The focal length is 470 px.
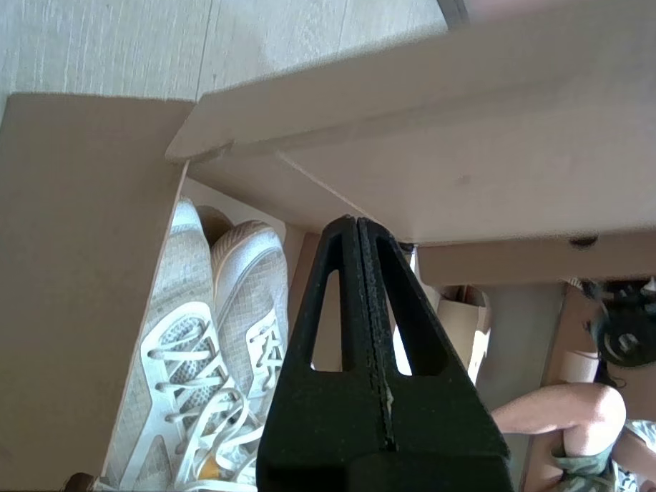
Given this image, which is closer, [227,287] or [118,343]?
[118,343]

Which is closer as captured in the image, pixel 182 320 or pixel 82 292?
pixel 82 292

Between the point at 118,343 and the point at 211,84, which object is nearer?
the point at 118,343

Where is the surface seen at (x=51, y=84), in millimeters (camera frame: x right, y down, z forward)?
(-136, -79, 223)

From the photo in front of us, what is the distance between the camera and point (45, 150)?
0.637 feet

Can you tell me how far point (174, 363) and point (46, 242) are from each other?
0.099m

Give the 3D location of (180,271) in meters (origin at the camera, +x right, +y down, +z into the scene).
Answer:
(-0.080, 0.014, 0.249)

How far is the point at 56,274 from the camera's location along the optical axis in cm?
18.1

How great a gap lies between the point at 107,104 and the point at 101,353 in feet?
0.332

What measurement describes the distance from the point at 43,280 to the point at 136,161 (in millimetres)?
62

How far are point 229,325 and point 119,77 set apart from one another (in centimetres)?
16.6

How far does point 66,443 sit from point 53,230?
0.083 metres

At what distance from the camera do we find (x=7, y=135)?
204 mm

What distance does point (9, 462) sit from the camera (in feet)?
0.559

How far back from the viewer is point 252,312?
12.86 inches

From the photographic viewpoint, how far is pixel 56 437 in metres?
0.165

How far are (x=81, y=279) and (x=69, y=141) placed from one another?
0.197 feet

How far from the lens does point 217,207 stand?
32.9 centimetres

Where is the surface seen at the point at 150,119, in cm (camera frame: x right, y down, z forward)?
(-7.0, -5.0, 18.2)

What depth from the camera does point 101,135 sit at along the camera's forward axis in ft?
0.609

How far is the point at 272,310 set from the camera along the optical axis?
349 mm
